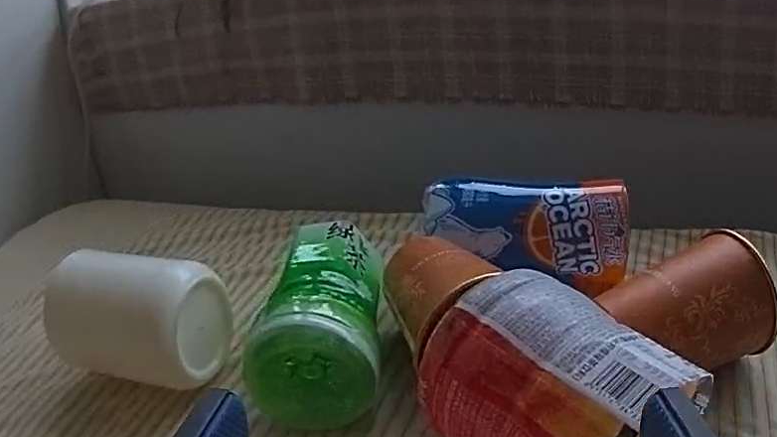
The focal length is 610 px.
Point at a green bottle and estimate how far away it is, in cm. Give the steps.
Pixel: (309, 363)
Opposite edges: (254, 324), (377, 326)
Size in pixels = sqrt((377 - 254)^2 + (326 - 324)^2) = 123 px
Real size ≈ 5.8 cm
Depth = focal length * real size / size in pixels = 610 * 5.8 / 123 = 28.8 cm
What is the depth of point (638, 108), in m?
0.497
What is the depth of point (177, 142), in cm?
62.2
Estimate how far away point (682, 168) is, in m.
0.509
